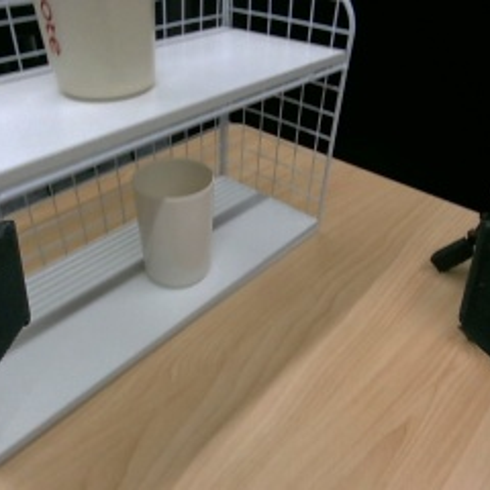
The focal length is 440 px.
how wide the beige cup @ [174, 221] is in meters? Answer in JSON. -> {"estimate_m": 0.064}
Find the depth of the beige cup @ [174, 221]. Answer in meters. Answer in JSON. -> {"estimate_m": 0.368}
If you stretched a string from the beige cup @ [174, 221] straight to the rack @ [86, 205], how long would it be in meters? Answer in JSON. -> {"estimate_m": 0.233}
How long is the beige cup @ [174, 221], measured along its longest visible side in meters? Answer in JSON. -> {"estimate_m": 0.118}
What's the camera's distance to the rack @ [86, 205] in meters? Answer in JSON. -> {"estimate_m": 0.561}
